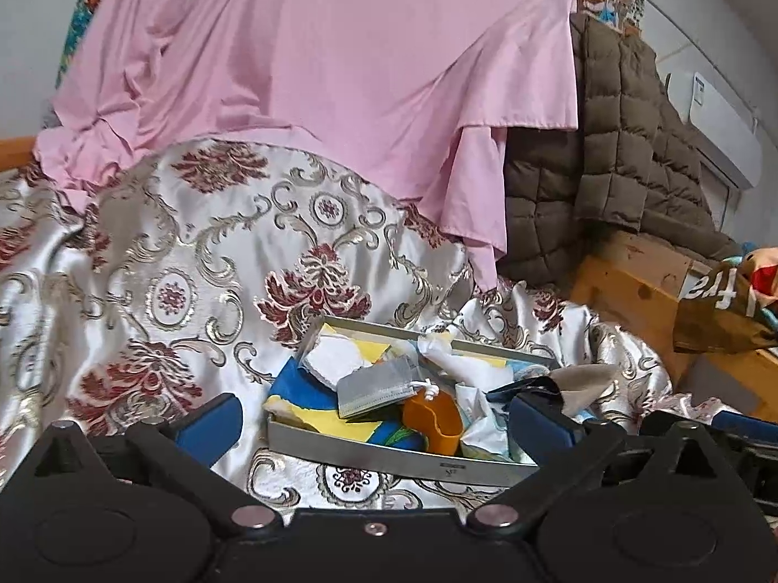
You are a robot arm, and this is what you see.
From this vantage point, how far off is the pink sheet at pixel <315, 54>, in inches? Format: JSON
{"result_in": 35.0}
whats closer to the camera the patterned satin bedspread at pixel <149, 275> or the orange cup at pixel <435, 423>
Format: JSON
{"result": "orange cup"}
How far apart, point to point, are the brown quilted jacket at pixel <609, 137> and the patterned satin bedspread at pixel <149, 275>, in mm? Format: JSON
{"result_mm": 805}
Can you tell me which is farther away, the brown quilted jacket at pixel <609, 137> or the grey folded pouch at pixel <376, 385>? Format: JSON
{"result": "brown quilted jacket"}
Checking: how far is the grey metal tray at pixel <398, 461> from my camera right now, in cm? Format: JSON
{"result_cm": 35.0}
